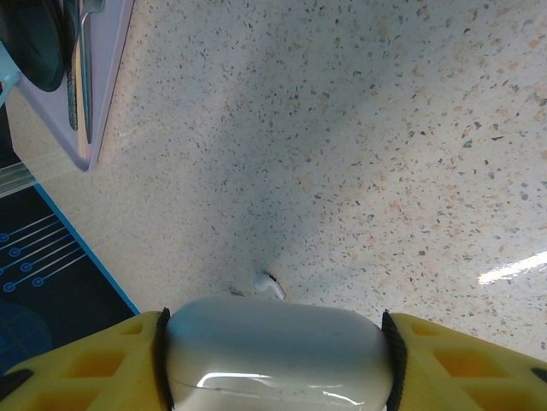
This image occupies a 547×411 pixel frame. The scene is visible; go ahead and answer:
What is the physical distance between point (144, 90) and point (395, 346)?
0.29 meters

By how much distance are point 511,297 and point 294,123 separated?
0.16 m

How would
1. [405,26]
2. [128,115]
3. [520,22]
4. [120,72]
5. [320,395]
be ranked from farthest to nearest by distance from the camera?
1. [128,115]
2. [120,72]
3. [405,26]
4. [520,22]
5. [320,395]

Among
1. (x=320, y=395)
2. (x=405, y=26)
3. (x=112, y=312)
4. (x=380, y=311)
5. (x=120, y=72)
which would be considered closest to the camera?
(x=320, y=395)

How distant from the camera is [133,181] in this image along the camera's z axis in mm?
387

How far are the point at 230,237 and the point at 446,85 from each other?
22.2 cm

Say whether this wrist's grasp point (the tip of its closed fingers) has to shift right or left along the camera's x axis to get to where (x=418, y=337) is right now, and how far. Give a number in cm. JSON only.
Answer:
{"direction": "right", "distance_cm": 3.1}

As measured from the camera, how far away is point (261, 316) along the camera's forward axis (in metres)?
0.08

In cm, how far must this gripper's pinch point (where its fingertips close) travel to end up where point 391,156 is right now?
12.7

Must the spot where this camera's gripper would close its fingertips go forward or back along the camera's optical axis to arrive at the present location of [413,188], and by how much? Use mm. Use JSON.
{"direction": "forward", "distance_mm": 91}

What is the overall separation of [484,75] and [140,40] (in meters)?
0.25

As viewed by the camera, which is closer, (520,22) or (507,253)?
(520,22)

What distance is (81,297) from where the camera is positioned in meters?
0.66

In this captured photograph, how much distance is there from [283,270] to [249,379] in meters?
0.22

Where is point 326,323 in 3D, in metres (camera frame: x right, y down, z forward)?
(0.012, 0.027, 0.080)

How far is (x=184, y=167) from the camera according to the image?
312 millimetres

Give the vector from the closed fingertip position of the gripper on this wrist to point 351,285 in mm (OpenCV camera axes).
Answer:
(56, 22, 155)

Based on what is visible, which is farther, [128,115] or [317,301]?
[128,115]

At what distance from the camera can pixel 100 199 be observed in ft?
1.57

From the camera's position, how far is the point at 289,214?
0.835ft

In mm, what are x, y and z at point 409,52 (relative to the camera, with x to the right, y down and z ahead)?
(63, -73, 155)

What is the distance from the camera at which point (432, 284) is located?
8.07 inches

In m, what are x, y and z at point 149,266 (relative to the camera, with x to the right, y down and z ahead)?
(-0.183, 0.084, 0.485)

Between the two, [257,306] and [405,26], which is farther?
[405,26]

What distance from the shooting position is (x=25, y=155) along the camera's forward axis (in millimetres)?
612

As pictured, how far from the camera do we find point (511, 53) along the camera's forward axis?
133 millimetres

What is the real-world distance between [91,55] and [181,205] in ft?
0.54
